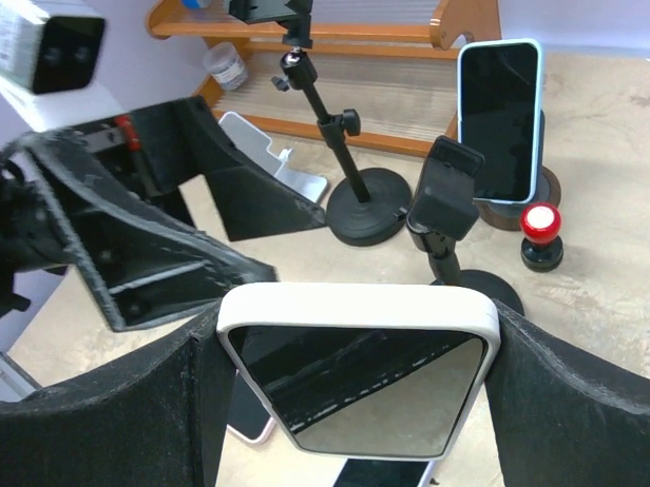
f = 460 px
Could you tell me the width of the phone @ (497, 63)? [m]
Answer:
0.076m
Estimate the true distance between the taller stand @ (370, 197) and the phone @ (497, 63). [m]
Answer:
0.218m
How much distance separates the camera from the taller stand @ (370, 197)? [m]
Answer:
0.568m
